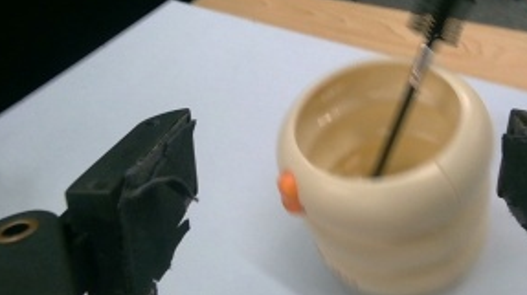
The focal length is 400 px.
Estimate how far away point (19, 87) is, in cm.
108.2
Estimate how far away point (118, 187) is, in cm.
6.6
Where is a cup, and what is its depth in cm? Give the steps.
Position in the image: (397, 224)
Edges: (280, 179), (489, 179)
Apparent size = 489 − 280 = 209 px
True size ≈ 9.2 cm
Depth = focal length × true size / apparent size = 400 × 9.2 / 209 = 17.6 cm
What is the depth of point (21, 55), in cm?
106.5
